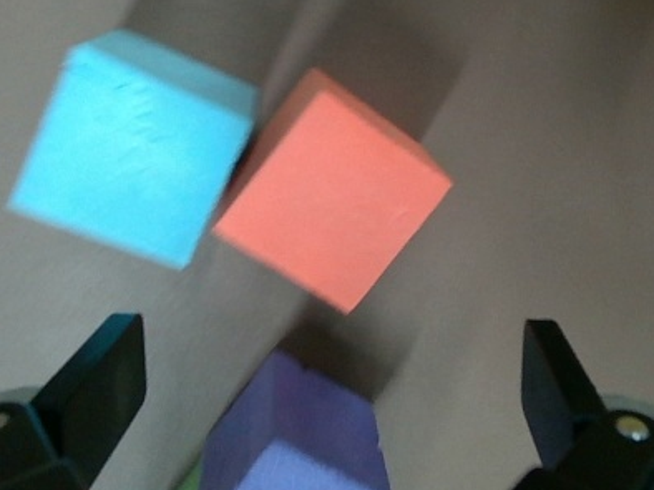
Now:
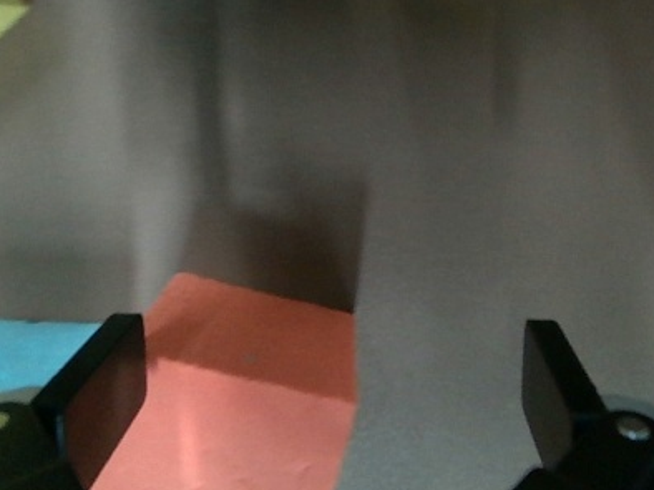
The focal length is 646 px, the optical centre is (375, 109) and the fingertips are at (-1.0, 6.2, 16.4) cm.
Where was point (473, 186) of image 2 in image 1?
[530, 92]
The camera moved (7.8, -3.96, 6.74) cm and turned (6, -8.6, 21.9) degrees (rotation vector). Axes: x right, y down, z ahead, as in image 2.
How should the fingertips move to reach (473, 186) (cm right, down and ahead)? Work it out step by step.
Match in image 1: (530, 92)
Lens distortion: small
With the camera's turn undone = (530, 92) rotated by (-6, 8.6, -21.9) degrees = (629, 81)
Shift in x = 629 - 473 = 156 px
Pixels from centre = 629 - 375 = 254 px
Depth = (focal length · move right - pixels from centre · move ahead) / shift = (646 · 7.8 - 254 · 6.74) / 156 = (5038.8 - 1711.96) / 156 = 3326.84 / 156 = 21.3 cm
Right of the camera = (x - centre x) · depth / focal length = (473 - 375) · 21.3 / 646 = 3.2 cm
Down from the camera = (y - centre y) · depth / focal length = (186 - 109) · 21.3 / 646 = 2.5 cm
From the fingertips = (right, down, depth) - fingertips = (3.2, 2.5, 21.3) - (-1.0, 6.2, 16.4) = (4.2, -3.7, 4.9) cm
Between the fingers? no
